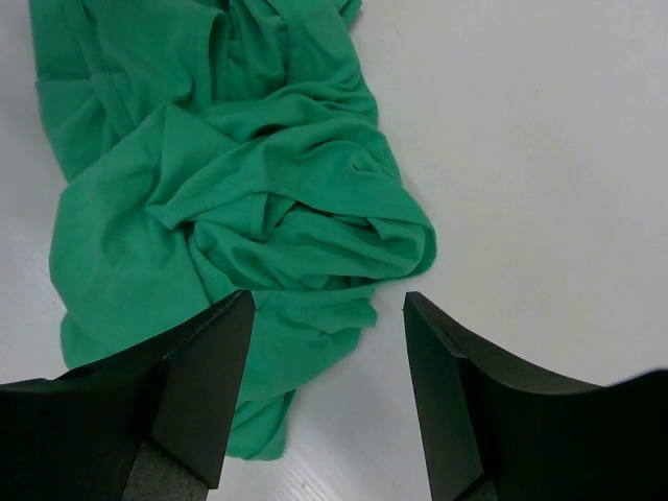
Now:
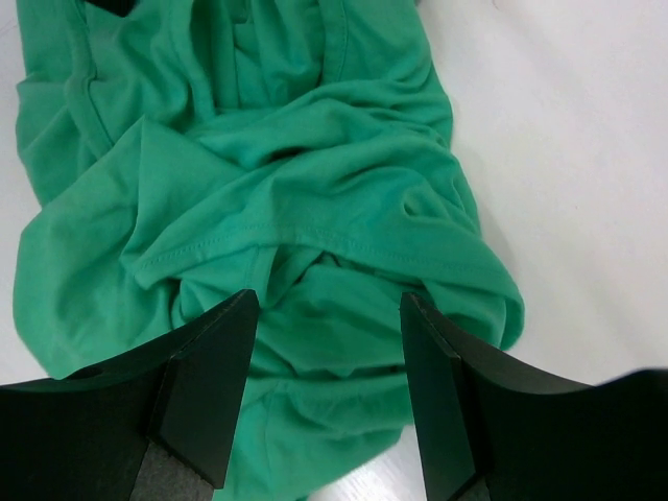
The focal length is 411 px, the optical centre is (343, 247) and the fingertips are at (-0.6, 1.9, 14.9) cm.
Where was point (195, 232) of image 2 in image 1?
[205, 186]
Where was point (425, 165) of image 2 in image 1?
[363, 138]
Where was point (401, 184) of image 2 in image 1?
[347, 153]
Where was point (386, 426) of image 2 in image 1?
[350, 325]
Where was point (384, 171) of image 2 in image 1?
[335, 144]
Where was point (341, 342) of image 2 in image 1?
[315, 262]
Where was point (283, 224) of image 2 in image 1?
[271, 177]
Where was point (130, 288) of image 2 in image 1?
[156, 230]
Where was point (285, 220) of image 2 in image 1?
[271, 175]
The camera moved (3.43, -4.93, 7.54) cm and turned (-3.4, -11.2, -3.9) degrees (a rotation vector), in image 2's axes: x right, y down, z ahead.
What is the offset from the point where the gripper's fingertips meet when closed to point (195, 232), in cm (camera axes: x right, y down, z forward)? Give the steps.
Match in image 1: (205, 186)
Lens distortion: small
Corrected for the turn = (205, 186) rotated by (3.4, 11.2, 3.9) degrees = (294, 158)
Parallax in x = 294 - 195 = 99 px
Pixels from centre = 294 - 343 = -49 px
Depth = (focal length × move right - pixels from centre × move ahead) / parallax = (411 × 3.43 - (-49) × 7.54) / 99 = (1409.73 - (-369.46)) / 99 = 1779.19 / 99 = 18.0 cm
Right of the camera = (x - centre x) × depth / focal length = (195 - 343) × 18.0 / 411 = -6.5 cm
Down from the camera = (y - centre y) × depth / focal length = (232 - 247) × 18.0 / 411 = -0.7 cm
Offset = (right, down, depth) - fingertips = (-6.5, -0.7, 18.0) - (-0.6, 1.9, 14.9) = (-5.9, -2.6, 3.1) cm
If I closed now, would that point be between the fingertips? no
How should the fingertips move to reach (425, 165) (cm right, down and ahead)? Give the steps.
Match in image 1: (363, 138)
Lens distortion: small
Corrected for the turn = (363, 138) rotated by (3.4, 11.2, 3.9) degrees = (455, 112)
Parallax in y = 112 - 165 = -53 px
Pixels from centre = 112 - 247 = -135 px
Depth = (focal length × move down - pixels from centre × move ahead) / parallax = (411 × (-4.93) - (-135) × 7.54) / (-53) = (-2026.23 - (-1017.9)) / (-53) = -1008.33 / (-53) = 19.0 cm
Right of the camera = (x - centre x) × depth / focal length = (425 - 343) × 19.0 / 411 = 3.8 cm
Down from the camera = (y - centre y) × depth / focal length = (165 - 247) × 19.0 / 411 = -3.8 cm
Offset = (right, down, depth) - fingertips = (3.8, -3.8, 19.0) - (-0.6, 1.9, 14.9) = (4.4, -5.7, 4.1) cm
If I closed now, would that point be between the fingertips? no
